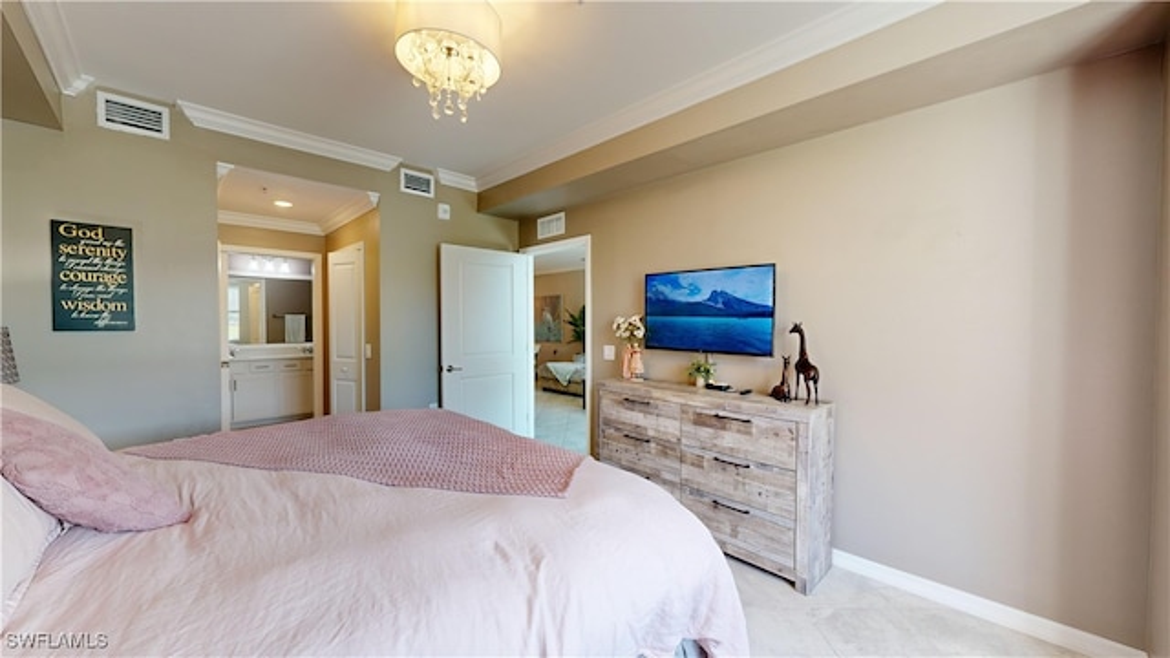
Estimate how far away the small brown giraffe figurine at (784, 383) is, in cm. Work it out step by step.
Edges: (783, 355), (784, 402)
Real span: about 25.8 cm
Span in the image = sqrt((784 - 783)^2 + (402 - 355)^2) = 47 px
Focal length: about 440 px
Depth = focal length * real span / span in the image = 440 * 25.8 / 47 = 241.5 cm
